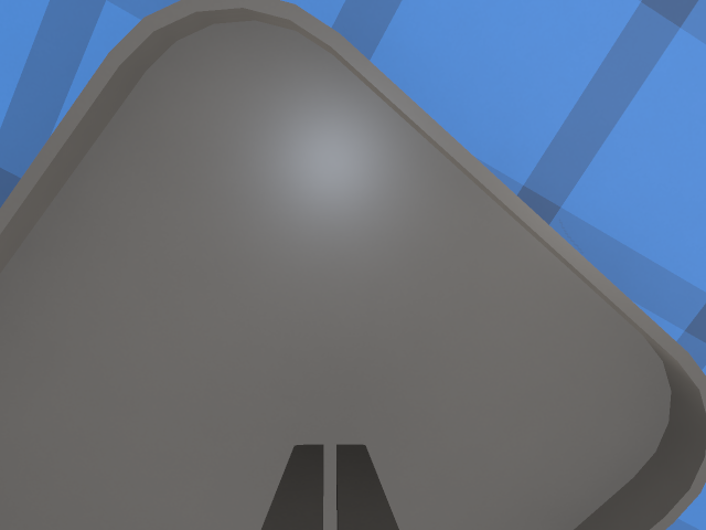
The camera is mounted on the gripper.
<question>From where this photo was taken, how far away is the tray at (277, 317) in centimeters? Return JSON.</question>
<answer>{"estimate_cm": 13.0}</answer>
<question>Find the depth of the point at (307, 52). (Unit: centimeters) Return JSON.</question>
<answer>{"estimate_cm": 11.5}</answer>
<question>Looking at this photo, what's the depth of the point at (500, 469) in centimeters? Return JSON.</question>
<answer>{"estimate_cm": 14.2}</answer>
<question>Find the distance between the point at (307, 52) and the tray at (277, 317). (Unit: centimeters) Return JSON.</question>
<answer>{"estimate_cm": 5.8}</answer>
